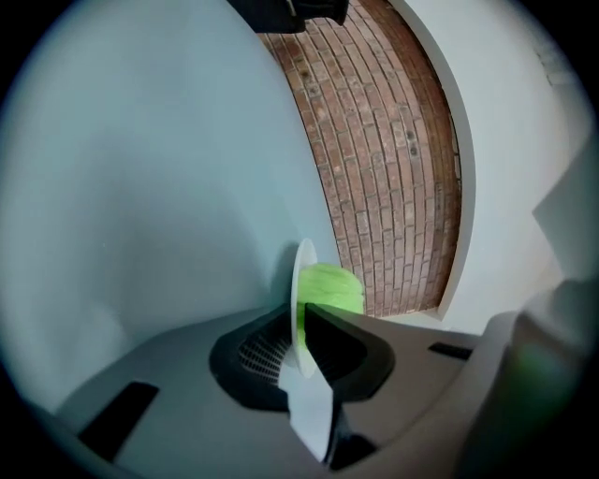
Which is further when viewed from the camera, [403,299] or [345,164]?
[403,299]

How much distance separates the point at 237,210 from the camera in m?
0.10

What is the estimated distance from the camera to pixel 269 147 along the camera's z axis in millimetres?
161

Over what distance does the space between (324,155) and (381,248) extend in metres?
0.52

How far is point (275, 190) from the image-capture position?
0.16 metres

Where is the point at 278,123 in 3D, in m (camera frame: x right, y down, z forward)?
(-0.037, -0.205, 0.212)

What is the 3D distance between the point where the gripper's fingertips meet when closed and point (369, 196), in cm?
59.5

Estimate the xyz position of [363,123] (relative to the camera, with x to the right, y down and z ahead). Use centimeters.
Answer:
(25.9, -45.5, 44.9)

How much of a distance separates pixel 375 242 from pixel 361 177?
0.32 m

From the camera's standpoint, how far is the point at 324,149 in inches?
20.74

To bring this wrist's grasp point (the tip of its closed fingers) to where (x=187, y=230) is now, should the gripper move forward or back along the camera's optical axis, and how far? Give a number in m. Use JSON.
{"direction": "back", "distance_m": 0.051}

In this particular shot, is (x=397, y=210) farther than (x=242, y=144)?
Yes

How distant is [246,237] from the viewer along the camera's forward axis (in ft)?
0.34

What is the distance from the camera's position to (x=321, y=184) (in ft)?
1.93

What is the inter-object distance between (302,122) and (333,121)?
0.13 metres

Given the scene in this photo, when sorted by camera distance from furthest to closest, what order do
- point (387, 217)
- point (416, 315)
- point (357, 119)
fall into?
point (416, 315), point (387, 217), point (357, 119)

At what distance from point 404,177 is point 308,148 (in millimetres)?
427

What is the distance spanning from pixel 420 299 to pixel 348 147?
1035 mm

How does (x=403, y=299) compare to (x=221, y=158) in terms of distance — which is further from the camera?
(x=403, y=299)

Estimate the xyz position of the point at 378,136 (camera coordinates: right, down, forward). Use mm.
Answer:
(322, -409, 456)

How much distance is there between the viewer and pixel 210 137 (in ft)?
0.25

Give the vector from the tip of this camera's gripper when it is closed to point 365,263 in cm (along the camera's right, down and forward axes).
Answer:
(34.7, 9.1, 59.9)

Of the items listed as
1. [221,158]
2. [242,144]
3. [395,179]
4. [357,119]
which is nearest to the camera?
[221,158]

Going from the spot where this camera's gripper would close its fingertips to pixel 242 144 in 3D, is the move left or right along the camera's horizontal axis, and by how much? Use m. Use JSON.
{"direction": "left", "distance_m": 0.059}

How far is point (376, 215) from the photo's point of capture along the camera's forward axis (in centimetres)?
59.6

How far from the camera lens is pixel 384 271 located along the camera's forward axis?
0.71 m

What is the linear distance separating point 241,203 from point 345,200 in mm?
573
